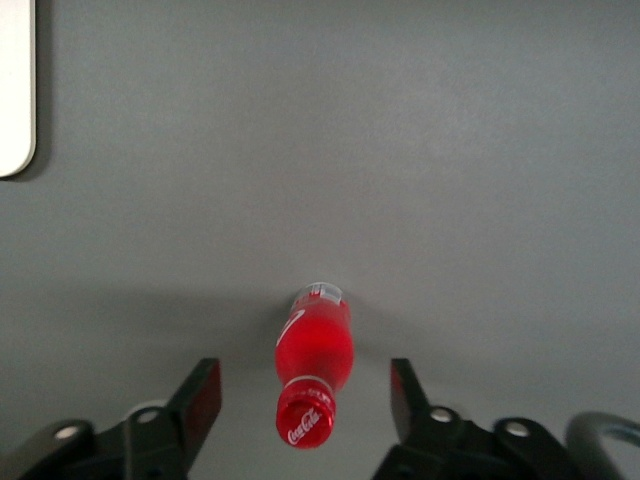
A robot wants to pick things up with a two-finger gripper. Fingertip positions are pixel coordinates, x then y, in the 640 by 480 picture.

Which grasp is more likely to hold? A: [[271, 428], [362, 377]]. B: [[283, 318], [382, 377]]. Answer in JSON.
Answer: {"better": "A", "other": "slips"}

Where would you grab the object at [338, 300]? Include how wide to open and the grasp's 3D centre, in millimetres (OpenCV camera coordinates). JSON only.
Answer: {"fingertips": [[262, 374], [356, 383]], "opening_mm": 50, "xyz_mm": [-8, 74, 204]}

